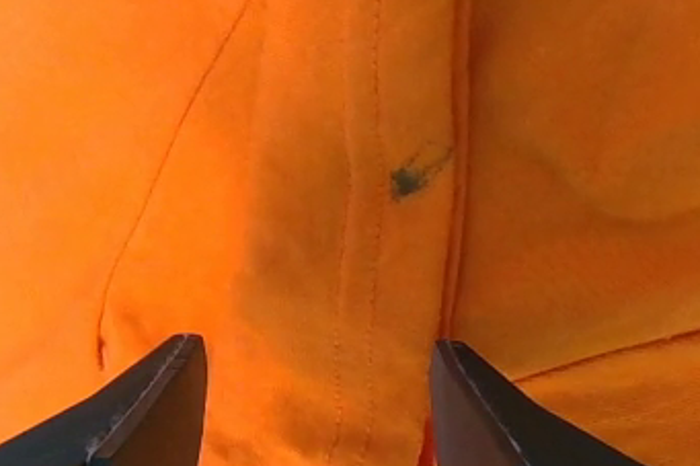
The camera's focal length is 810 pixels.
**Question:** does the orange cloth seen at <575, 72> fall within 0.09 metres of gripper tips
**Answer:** yes

